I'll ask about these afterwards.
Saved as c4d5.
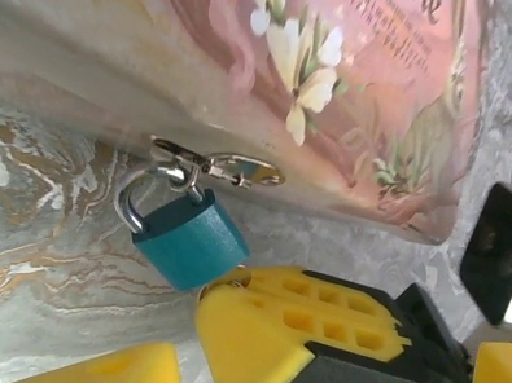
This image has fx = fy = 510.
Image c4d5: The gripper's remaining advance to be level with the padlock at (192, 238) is 46 millimetres.
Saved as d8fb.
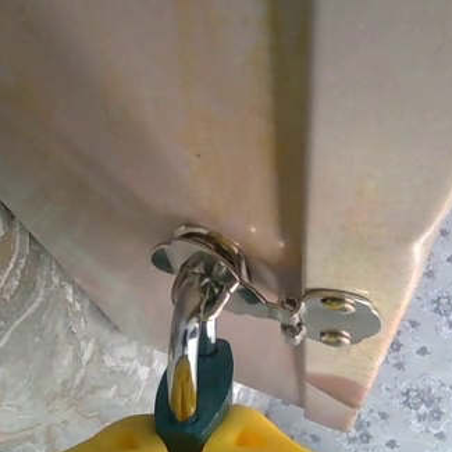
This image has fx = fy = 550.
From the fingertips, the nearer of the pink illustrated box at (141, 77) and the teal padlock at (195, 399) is the teal padlock.
